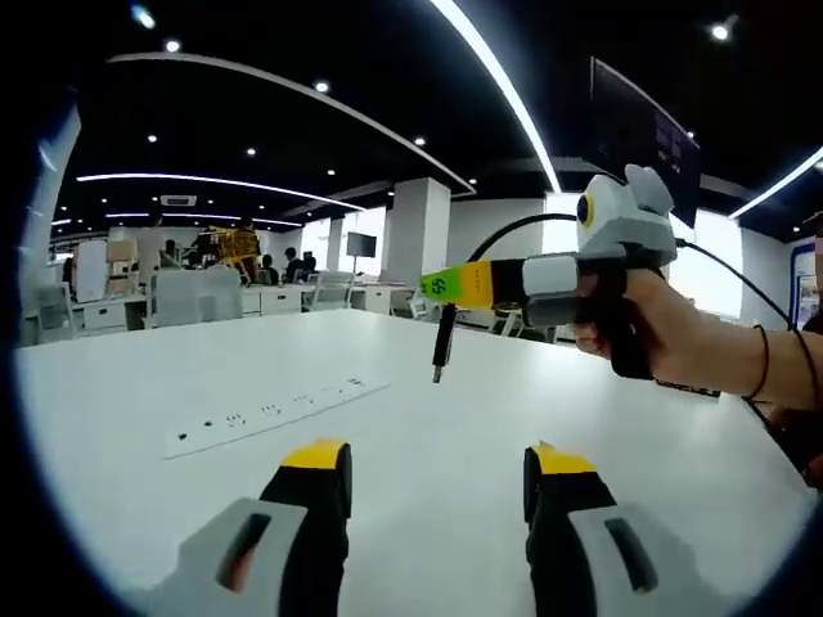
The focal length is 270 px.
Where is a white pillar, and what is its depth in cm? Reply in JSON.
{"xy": [418, 232], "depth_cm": 409.4}
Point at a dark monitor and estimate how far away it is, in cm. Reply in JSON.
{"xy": [361, 244], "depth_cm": 398.0}
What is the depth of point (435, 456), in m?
0.203
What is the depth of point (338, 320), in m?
0.783
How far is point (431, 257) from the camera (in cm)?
425.6
